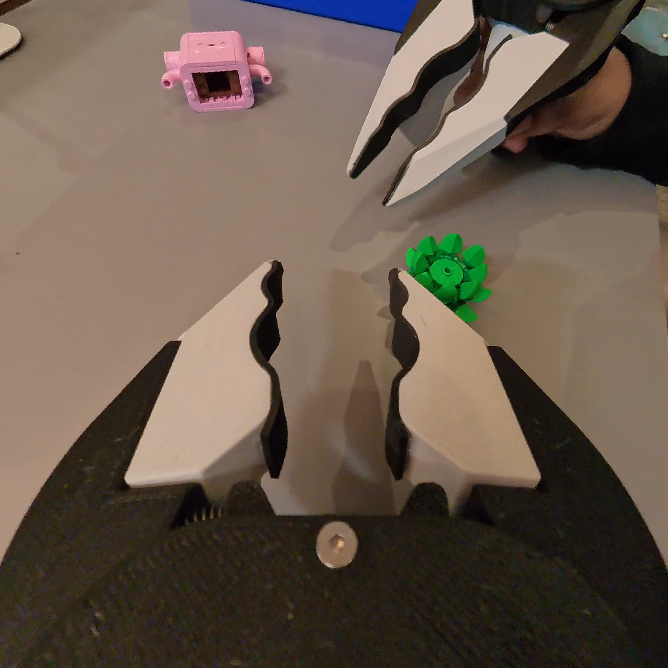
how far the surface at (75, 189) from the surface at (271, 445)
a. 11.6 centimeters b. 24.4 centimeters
b

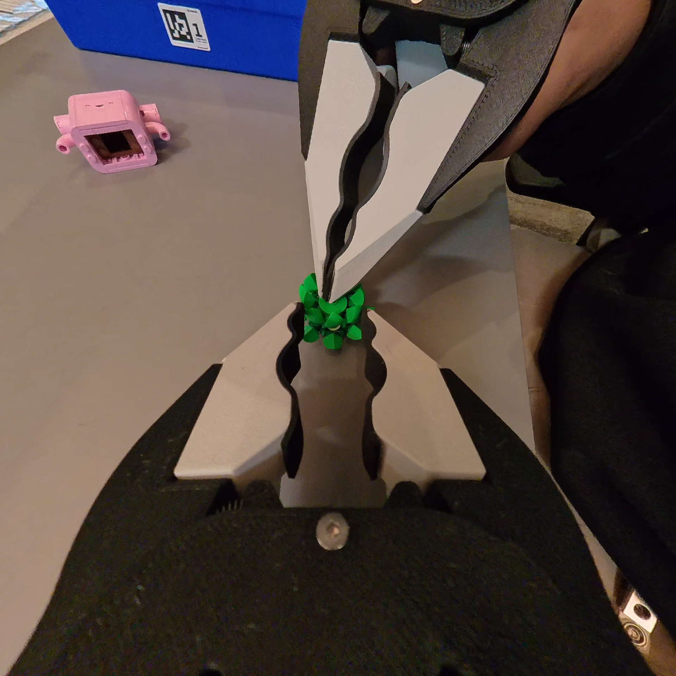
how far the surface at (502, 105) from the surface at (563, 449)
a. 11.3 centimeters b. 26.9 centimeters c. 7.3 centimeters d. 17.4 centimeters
d

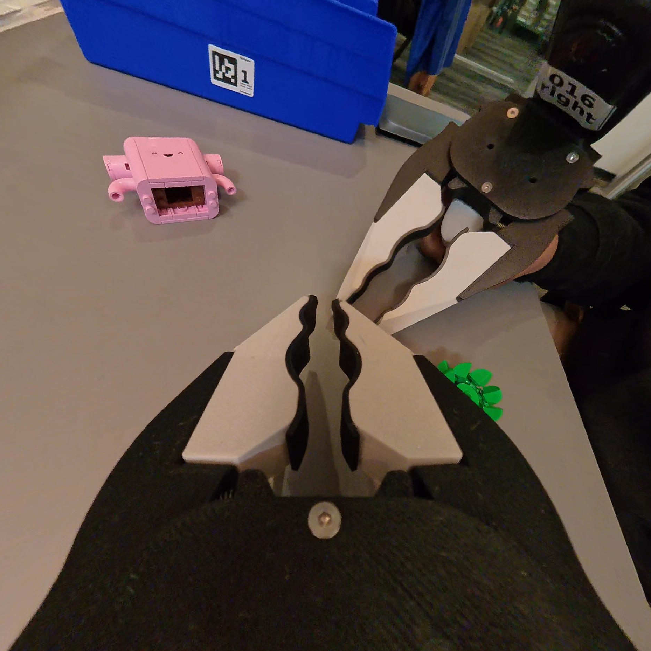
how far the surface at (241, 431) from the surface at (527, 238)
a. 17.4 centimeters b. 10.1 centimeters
a

